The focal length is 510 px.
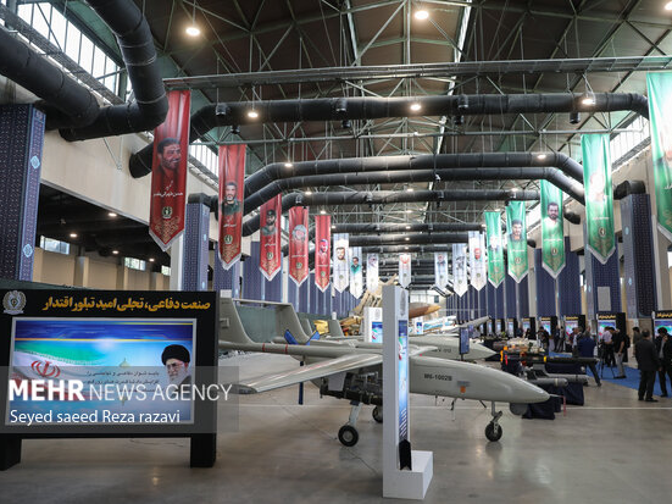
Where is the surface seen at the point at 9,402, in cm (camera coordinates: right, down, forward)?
(-404, 186, 640)

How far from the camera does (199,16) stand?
16.0 m

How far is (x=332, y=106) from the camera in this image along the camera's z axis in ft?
53.5

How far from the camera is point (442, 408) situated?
11.6 m

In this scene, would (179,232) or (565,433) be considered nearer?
(565,433)

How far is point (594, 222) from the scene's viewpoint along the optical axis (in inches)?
725

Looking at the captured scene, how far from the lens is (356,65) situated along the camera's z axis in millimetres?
16318

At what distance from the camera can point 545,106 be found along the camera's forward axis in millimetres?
16457

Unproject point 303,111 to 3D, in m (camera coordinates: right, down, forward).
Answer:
(-1.06, -4.55, 16.59)

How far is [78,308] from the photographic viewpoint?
21.7 ft

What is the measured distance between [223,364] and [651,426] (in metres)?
15.7

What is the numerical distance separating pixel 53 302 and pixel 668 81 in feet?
53.9

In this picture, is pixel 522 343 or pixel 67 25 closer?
pixel 67 25

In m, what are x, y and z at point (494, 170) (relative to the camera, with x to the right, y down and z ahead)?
(7.33, -3.78, 23.46)

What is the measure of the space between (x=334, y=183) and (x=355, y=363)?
17626 mm

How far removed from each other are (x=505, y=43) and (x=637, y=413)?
40.4 ft

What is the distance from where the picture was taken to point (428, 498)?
18.3 feet

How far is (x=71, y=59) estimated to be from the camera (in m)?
14.6

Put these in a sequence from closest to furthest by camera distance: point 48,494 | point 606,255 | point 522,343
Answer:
point 48,494, point 606,255, point 522,343

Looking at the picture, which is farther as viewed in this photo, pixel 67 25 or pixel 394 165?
pixel 394 165

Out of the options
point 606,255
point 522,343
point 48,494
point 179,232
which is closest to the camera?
point 48,494

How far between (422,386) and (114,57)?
639 inches

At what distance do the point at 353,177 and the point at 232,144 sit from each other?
688cm
